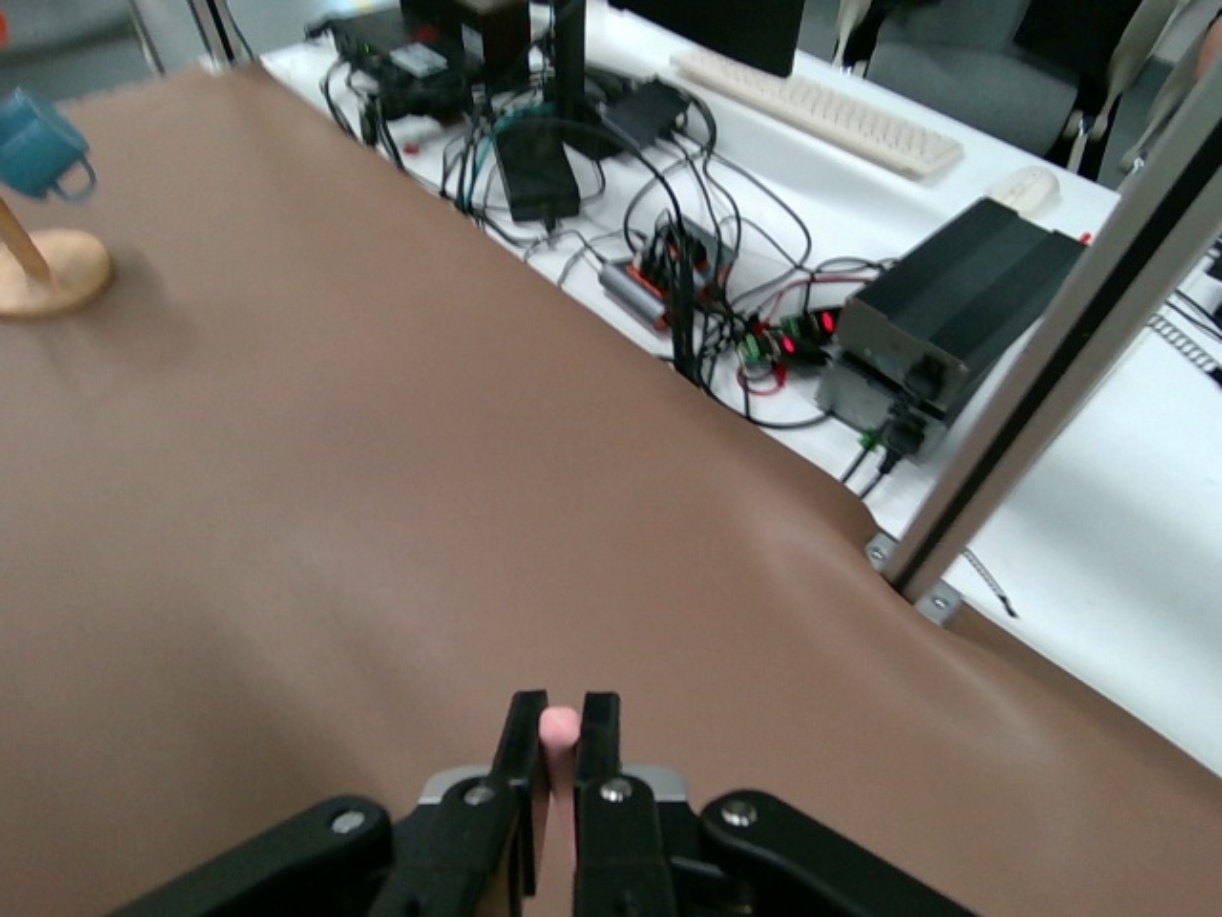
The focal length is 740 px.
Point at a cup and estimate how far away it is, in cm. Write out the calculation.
Position in the image: (44, 148)
Endpoints: (47, 102), (47, 193)
Size in pixels = 193 - 102 = 91 px
True size ~ 8.4 cm
Depth = focal length * true size / size in pixels = 740 * 8.4 / 91 = 68.3 cm
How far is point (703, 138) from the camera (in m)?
1.003
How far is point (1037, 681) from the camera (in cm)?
54.0
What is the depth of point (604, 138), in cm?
94.7
